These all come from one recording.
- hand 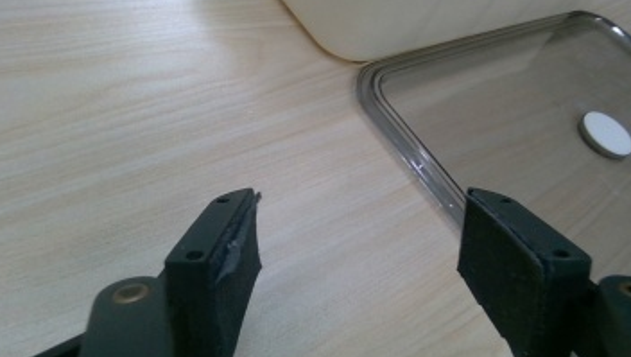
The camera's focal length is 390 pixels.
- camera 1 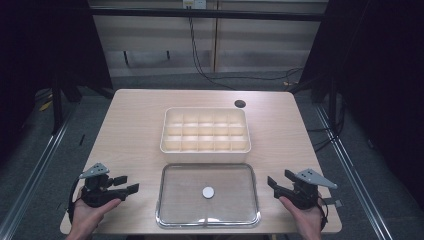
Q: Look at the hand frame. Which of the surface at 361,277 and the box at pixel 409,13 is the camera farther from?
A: box at pixel 409,13
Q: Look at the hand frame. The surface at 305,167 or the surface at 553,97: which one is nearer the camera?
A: surface at 305,167
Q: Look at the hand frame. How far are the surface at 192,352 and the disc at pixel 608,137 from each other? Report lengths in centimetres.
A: 28.0
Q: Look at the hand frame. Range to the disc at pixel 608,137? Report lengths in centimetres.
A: 24.5
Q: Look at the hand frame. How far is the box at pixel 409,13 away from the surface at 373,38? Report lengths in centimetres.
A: 2.2
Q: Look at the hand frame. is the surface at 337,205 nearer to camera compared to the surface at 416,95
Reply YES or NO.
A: YES
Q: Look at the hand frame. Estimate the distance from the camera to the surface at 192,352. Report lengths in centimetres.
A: 7.0
